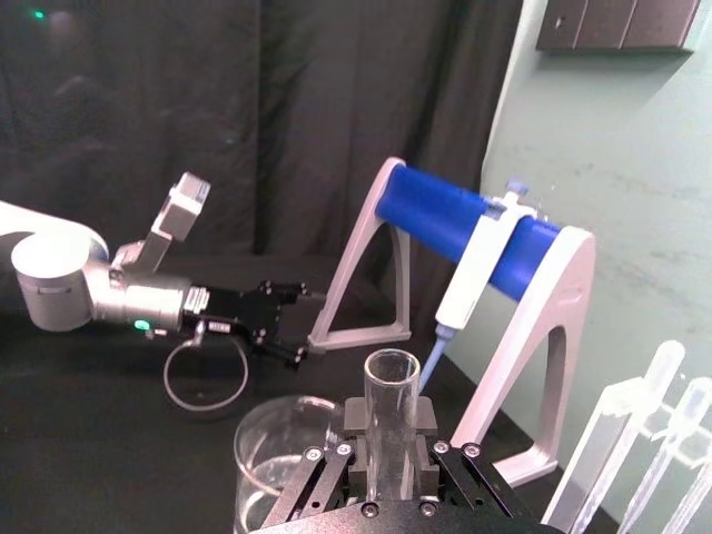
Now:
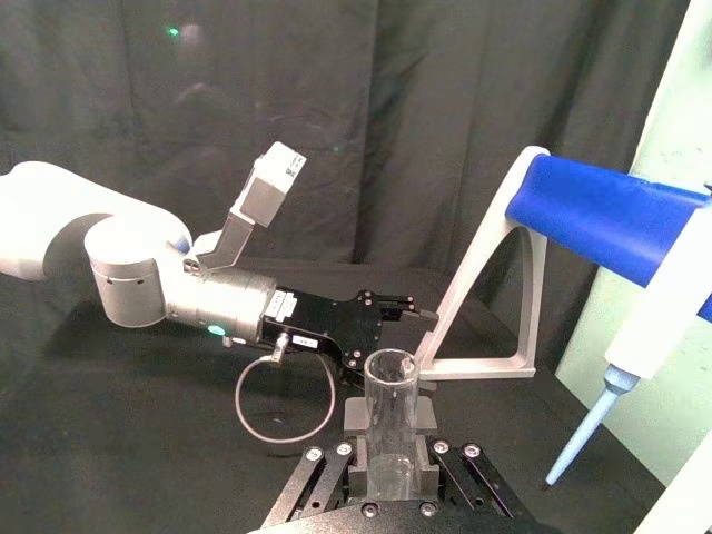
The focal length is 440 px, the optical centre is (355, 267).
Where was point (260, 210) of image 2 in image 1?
[177, 228]
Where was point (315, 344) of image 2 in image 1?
[228, 328]
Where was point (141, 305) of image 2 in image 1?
[70, 310]
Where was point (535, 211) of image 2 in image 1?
[395, 212]
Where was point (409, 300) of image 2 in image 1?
[302, 286]
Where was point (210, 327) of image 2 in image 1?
[136, 324]
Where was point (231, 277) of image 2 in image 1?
[152, 280]
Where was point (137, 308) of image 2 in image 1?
[66, 314]
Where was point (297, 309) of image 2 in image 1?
[210, 302]
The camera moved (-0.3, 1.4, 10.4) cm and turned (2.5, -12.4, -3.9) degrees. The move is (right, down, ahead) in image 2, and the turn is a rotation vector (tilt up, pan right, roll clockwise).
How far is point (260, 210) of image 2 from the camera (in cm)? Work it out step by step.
Same point in image 1: (177, 228)
Lens distortion: small
Corrected for the turn = (177, 228) rotated by (-2.5, 12.4, 3.9) degrees = (283, 241)
Parallax in y = 241 - 210 = 31 px
Pixels from centre = 241 - 267 = -26 px
Depth = (focal length * move down - pixels from centre * move ahead) / parallax = (440 * 1.4 - (-26) * 10.4) / 31 = (616 - (-270.4)) / 31 = 886.4 / 31 = 28.6 cm
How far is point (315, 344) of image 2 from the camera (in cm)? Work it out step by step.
Same point in image 1: (228, 328)
Lens distortion: small
Corrected for the turn = (228, 328) rotated by (-2.5, 12.4, 3.9) degrees = (322, 340)
Parallax in x = 322 - 315 = 7 px, too small to triangulate
Depth: about 36.7 cm
